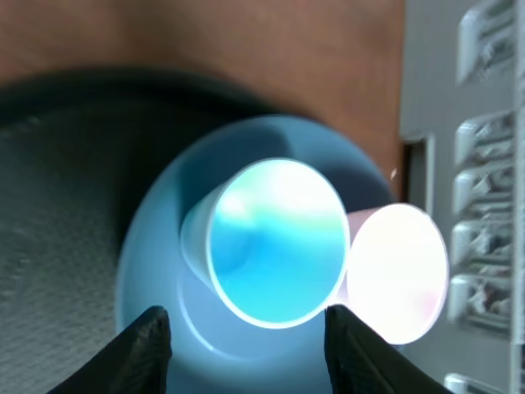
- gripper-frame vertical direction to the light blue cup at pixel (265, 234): Down.
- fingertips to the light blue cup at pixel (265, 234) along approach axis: 5.2 in.
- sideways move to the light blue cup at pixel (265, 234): Right by 0.5 in.
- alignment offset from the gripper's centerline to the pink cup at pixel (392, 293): Right by 3.2 in and down by 2.5 in.
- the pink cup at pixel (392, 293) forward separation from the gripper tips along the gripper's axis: 3.3 in.
